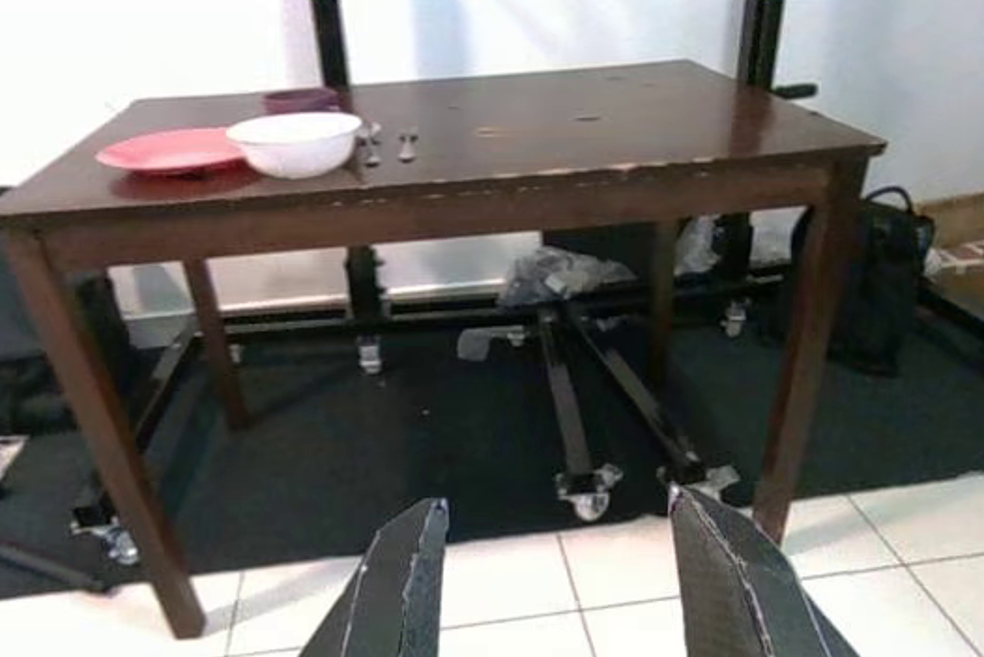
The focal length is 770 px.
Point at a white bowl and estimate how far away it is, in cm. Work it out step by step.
Location: (298, 145)
Endpoints: (238, 145), (352, 145)
Size in pixels = 352 - 238 = 114 px
Real size: about 12.0 cm
Distance = focal length * real size / size in pixels = 770 * 12.0 / 114 = 81.1 cm
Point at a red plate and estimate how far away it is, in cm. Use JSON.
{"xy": [178, 150], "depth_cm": 92.8}
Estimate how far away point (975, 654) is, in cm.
102.1
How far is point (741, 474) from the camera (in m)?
1.34
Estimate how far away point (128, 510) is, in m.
0.94
